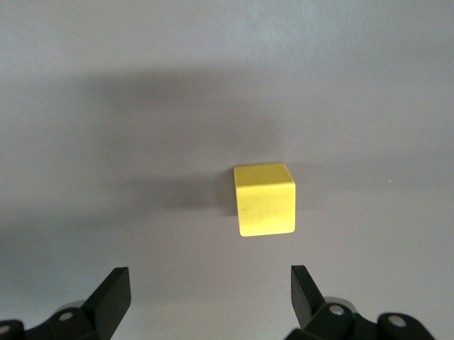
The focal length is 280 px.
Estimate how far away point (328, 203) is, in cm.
27.4
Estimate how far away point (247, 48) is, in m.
0.218
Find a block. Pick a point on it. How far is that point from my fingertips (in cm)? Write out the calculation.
Where the fingertips would meet: pixel (210, 270), depth: about 16.4 cm
Block: pixel (264, 200), depth: about 21.5 cm
Ahead = object depth - fingertip depth = 21.5 - 16.4 = 5.1 cm
Right of the fingertips: about 3.9 cm
Down from the fingertips: about -3.7 cm
Total distance = sqrt(ahead^2 + right^2 + down^2) = sqrt(5.1^2 + 3.9^2 + (-3.7)^2) = 7.4 cm
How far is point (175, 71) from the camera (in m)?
0.224
